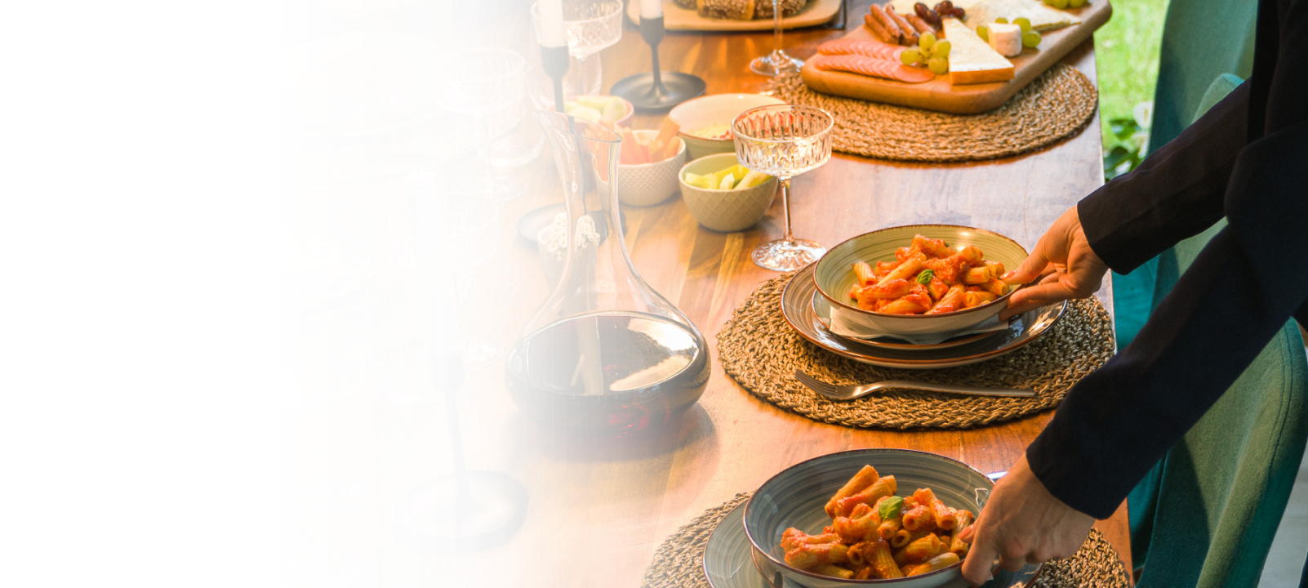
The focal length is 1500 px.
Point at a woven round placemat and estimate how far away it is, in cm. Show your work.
Location: (1025, 368)
Edge pixels: (722, 364), (1107, 360)
Size in pixels = sqrt((1107 - 722)^2 + (364 - 360)^2) = 385 px
Actual size ≈ 36.5 cm
Depth = focal length * actual size / size in pixels = 1500 * 36.5 / 385 = 142.2 cm
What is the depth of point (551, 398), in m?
1.326
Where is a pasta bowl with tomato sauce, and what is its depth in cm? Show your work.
Location: (918, 283)
Edge pixels: (819, 291), (1025, 257)
Size in pixels = sqrt((1025 - 819)^2 + (291 - 257)^2) = 209 px
Actual size ≈ 20.2 cm
Depth = focal length * actual size / size in pixels = 1500 * 20.2 / 209 = 145.0 cm
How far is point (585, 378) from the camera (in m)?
1.326
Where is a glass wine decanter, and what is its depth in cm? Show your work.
Location: (601, 314)
Edge pixels: (577, 119), (616, 434)
Size in pixels = sqrt((616 - 577)^2 + (434 - 119)^2) = 317 px
Actual size ≈ 28.2 cm
Depth = focal length * actual size / size in pixels = 1500 * 28.2 / 317 = 133.4 cm
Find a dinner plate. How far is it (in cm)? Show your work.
Location: (967, 354)
Edge pixels: (786, 320), (1045, 333)
Size in pixels = sqrt((1045 - 786)^2 + (333 - 320)^2) = 259 px
Actual size ≈ 24.9 cm
Depth = focal length * actual size / size in pixels = 1500 * 24.9 / 259 = 144.2 cm
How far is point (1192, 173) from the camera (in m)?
1.294
